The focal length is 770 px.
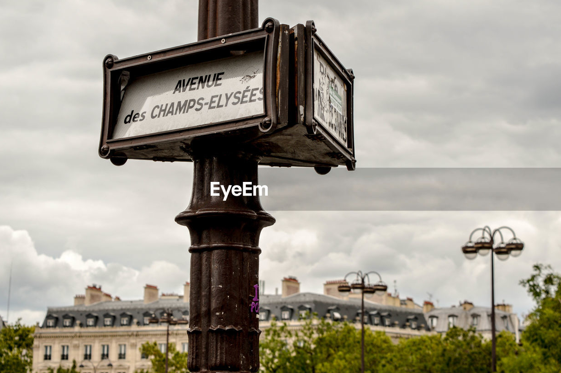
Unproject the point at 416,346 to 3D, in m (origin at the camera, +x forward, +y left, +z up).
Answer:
(49.64, -8.82, -10.39)

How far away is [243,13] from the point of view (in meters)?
3.50

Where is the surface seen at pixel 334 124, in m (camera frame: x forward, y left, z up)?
(3.39, -0.24, 0.28)

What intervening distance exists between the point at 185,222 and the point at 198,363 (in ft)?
2.00

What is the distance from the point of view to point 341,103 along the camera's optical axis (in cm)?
352

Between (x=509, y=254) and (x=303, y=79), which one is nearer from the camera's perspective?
(x=303, y=79)

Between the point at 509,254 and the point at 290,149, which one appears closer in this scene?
the point at 290,149

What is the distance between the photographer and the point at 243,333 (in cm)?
316

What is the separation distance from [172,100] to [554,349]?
22.5 meters

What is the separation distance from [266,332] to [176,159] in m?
52.3

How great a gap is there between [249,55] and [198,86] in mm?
280

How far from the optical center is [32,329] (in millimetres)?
49172

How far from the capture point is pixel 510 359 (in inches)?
1080

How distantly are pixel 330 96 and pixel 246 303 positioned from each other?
964 mm

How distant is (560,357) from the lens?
2335 centimetres

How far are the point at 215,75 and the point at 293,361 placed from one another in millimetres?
46586

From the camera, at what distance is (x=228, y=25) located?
343 cm

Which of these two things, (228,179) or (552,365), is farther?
(552,365)

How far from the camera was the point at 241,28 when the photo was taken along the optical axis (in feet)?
11.3

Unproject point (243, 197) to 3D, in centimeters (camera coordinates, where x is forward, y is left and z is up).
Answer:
(334, 16, -5)

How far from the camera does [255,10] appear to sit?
11.8ft
